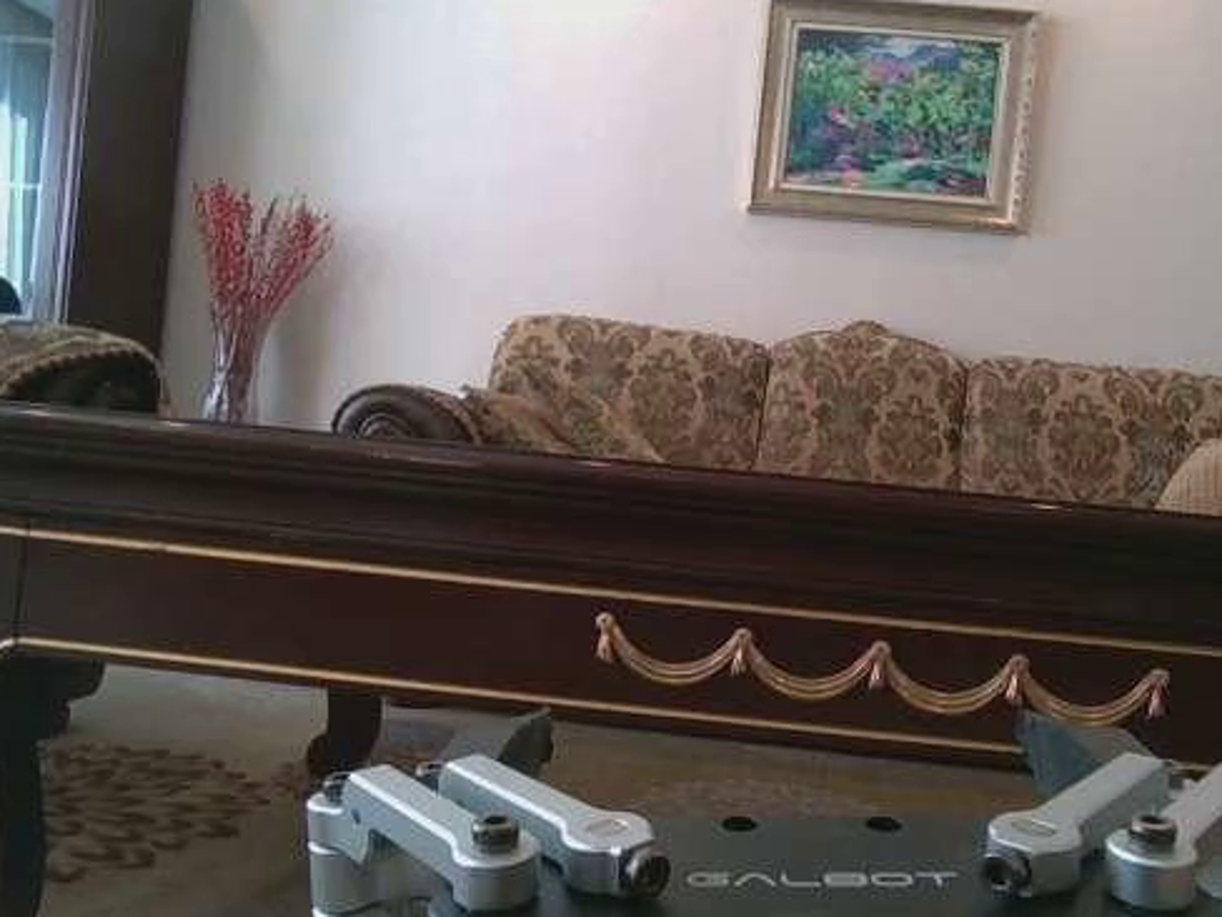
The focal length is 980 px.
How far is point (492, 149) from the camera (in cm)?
292.6
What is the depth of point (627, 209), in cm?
289.9
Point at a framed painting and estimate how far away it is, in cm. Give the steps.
Location: (892, 111)
Edge pixels: (763, 101), (1032, 123)
Apparent span = √((1032 − 763)² + (123 − 101)²) = 270 px
Physical span ≈ 78.1 cm
Distance = focal length × physical span / apparent span = 980 × 78.1 / 270 = 283.5 cm
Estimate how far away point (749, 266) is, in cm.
287.6
